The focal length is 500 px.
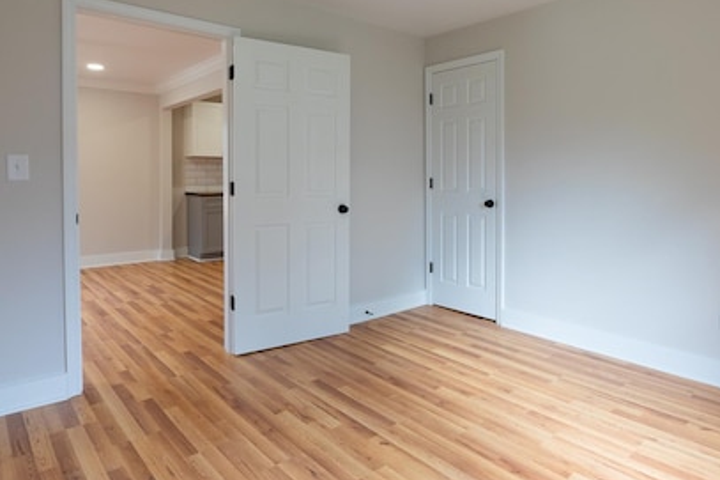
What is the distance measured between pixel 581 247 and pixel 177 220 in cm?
591

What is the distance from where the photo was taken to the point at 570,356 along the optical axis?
3.15 metres

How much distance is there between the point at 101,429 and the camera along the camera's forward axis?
2537 mm

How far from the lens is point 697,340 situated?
2686mm

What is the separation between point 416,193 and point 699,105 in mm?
2334

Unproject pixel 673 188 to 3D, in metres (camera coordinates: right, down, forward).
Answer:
(1.85, -0.30, 2.72)

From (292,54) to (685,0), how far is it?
8.08 ft

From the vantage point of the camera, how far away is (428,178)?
4.38m

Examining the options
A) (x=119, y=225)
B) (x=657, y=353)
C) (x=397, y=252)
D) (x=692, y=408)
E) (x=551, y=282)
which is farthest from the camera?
(x=119, y=225)

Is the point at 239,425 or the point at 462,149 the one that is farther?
the point at 462,149

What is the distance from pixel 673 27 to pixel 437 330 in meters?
2.56

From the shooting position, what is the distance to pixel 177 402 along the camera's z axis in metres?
2.78

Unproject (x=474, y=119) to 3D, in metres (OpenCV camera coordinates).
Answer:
(0.94, -0.98, 3.91)

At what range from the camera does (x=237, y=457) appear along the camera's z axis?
2.22m

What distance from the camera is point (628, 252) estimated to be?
2968 millimetres

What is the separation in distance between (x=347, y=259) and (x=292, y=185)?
71 cm

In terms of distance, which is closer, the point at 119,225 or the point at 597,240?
the point at 597,240

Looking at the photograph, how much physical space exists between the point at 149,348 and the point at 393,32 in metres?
3.02

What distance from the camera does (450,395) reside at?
2.69 meters

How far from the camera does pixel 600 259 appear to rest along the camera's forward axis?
3.13 metres

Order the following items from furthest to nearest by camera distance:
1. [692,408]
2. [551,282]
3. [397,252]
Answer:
[397,252], [551,282], [692,408]

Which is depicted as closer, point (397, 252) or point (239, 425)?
point (239, 425)

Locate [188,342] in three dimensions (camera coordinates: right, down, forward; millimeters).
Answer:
(-1165, 705, 3737)
